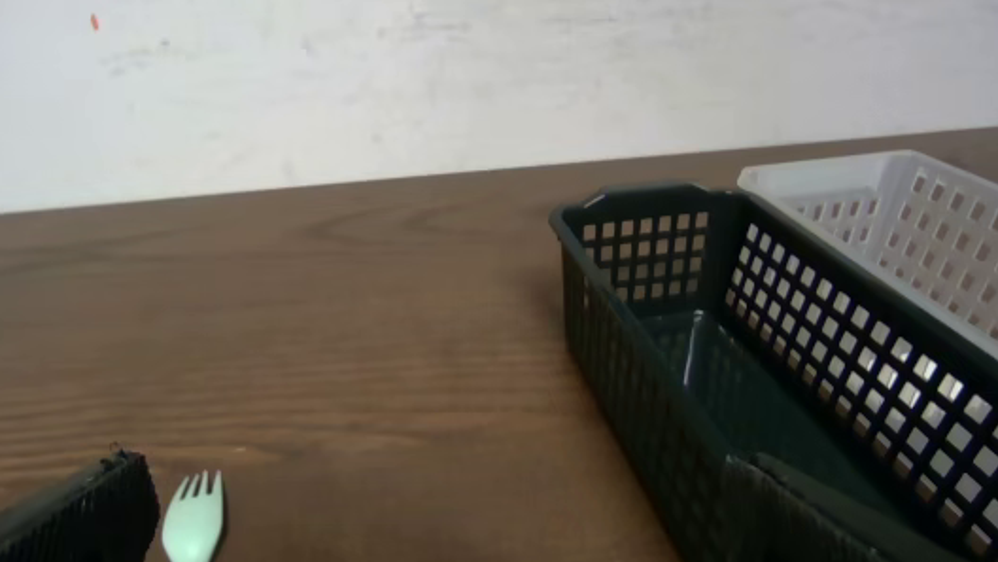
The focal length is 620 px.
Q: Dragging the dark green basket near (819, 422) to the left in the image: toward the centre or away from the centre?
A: toward the centre
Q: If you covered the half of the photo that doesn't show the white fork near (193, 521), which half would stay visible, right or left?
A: left
